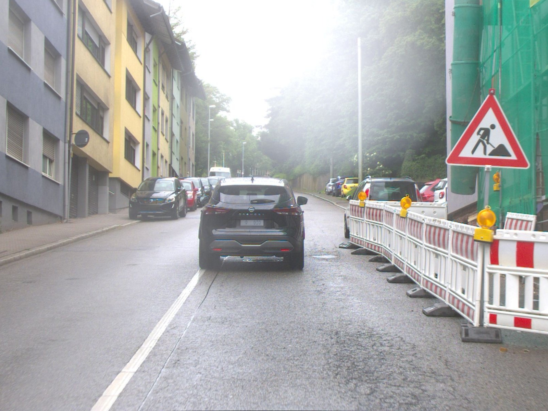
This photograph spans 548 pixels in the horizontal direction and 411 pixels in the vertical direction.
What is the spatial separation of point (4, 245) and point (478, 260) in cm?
1546

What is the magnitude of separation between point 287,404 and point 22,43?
1005 inches

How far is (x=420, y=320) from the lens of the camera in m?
13.5

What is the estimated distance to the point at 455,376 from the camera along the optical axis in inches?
379

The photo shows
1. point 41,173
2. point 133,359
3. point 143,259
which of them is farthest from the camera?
point 41,173

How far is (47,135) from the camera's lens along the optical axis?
34429 millimetres

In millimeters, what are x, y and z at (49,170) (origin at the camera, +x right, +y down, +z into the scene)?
(-6665, -1044, 34722)

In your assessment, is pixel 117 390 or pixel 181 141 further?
pixel 181 141

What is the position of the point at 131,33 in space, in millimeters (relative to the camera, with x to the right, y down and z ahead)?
(-6465, -7740, 53015)

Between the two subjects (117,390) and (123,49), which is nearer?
(117,390)

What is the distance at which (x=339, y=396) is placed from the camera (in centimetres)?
867

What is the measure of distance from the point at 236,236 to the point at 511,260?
328 inches

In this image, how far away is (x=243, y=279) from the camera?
19110mm

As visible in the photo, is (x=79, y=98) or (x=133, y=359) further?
(x=79, y=98)

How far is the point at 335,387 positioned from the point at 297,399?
0.63 m

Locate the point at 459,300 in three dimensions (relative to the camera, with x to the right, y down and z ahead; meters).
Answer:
(2.19, 1.12, 13.89)

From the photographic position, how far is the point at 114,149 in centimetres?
4780

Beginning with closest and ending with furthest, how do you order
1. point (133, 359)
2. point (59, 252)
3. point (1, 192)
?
1. point (133, 359)
2. point (59, 252)
3. point (1, 192)

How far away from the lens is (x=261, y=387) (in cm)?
904

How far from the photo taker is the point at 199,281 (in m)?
18.2

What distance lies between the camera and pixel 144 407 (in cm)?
822

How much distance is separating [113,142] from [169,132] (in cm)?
2452

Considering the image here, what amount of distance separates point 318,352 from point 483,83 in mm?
13540
